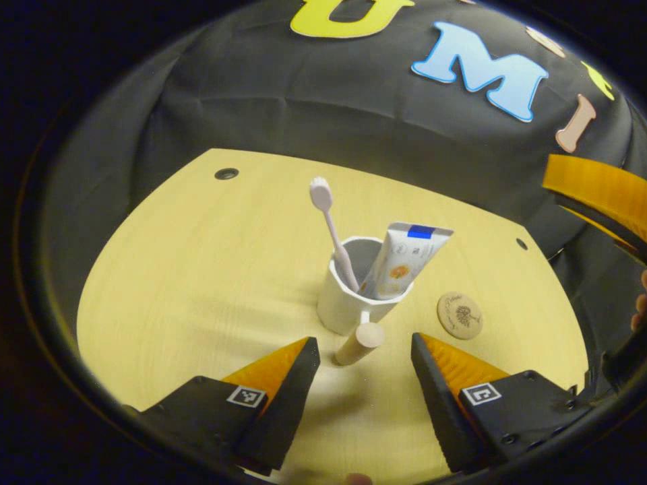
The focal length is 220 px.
Given the yellow desktop near column 197, row 269 and the white cup near column 340, row 308, return the one closer to the camera.
Answer: white cup
What's the distance from my viewpoint to point column 393, row 89? (in inches) Digits only.
Answer: 13.9
the depth at the round wooden coaster near column 459, row 314? (in inches) Digits only.
Answer: 8.8
Say the depth of point column 234, row 255. (in inches) Digits only.
Answer: 9.7
How do point column 494, row 360 and point column 408, row 214 compare, which is closer to the camera?
Answer: point column 494, row 360
For this image, determine the depth of point column 407, row 153. (in inches) Digits only.
Answer: 18.4
Is the separation between point column 216, row 327 and the camera under 5 in? True or false?
Answer: false
Work out how far point column 503, row 349 is from the camera's viewpoint. (in inches) Digits only.
Answer: 7.1
